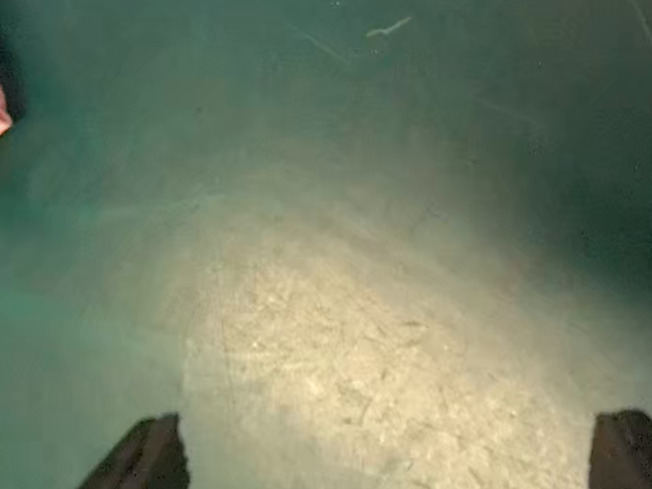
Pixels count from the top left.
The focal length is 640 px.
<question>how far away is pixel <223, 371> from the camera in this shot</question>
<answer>0.213 meters</answer>
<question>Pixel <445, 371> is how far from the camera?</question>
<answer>0.185 meters</answer>
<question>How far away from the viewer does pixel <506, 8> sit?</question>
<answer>0.169 meters</answer>
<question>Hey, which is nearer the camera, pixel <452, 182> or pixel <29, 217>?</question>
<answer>Pixel <452, 182></answer>
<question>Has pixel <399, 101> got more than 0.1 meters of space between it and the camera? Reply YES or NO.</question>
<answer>YES</answer>
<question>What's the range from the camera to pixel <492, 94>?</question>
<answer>0.172 meters</answer>
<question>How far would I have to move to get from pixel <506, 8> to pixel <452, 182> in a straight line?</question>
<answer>0.049 meters</answer>
